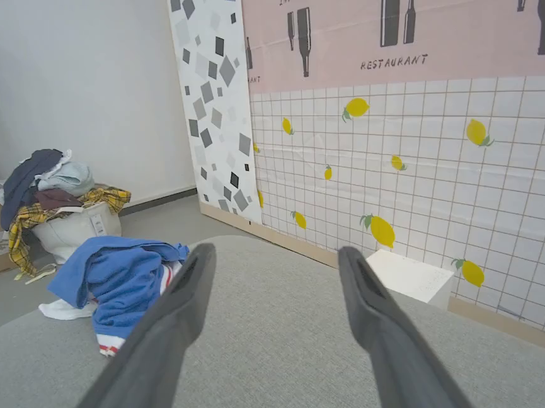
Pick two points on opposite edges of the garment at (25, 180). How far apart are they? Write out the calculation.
Actual size: about 34.9 cm
Endpoints: (0, 221), (45, 149)
Size in the image = sqrt((45 - 0)^2 + (221 - 149)^2) = 85 px
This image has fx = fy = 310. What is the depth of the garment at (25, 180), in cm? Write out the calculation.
Distance from the camera = focal length * actual size / size in the image = 310 * 34.9 / 85 = 127.3 cm
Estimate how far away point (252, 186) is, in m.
1.355
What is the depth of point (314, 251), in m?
1.194
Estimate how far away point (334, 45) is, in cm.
86.5
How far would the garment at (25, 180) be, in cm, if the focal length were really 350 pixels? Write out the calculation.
Distance from the camera = focal length * actual size / size in the image = 350 * 34.9 / 85 = 143.7 cm
